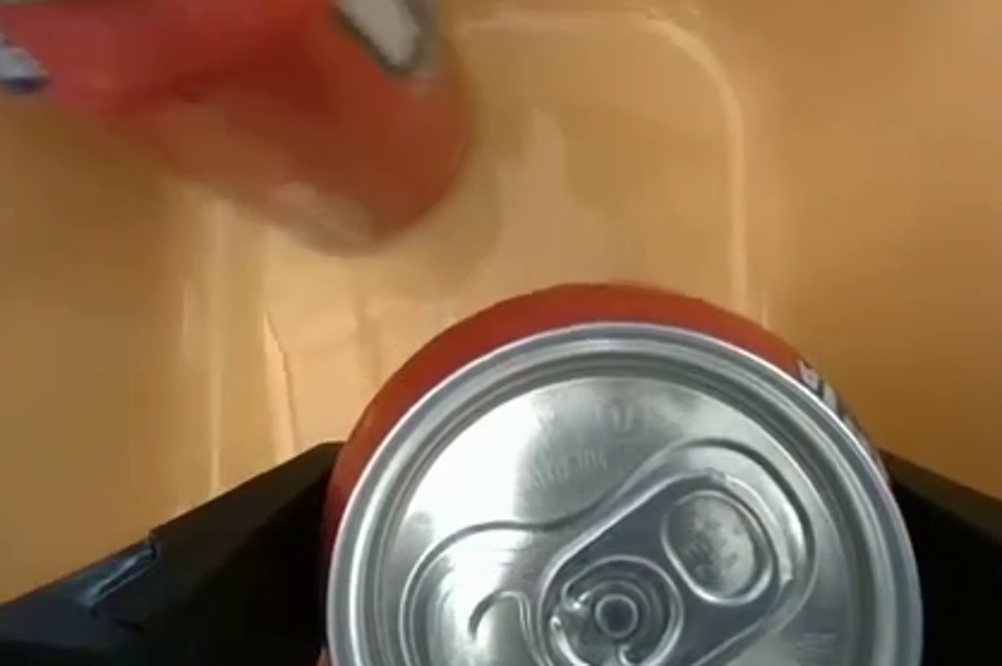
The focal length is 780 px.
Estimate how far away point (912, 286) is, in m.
0.14
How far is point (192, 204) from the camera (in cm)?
19.9
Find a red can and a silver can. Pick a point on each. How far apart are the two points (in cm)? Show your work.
Red can: at (224, 29), depth: about 8.9 cm
Silver can: at (624, 585), depth: about 7.4 cm
Offset across the image: about 7.4 cm
Depth offset = 8.9 - 7.4 = 1.5 cm
Total distance = sqrt(offset across the image^2 + depth offset^2) = sqrt(7.4^2 + 1.5^2) = 7.6 cm
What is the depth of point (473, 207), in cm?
19.8
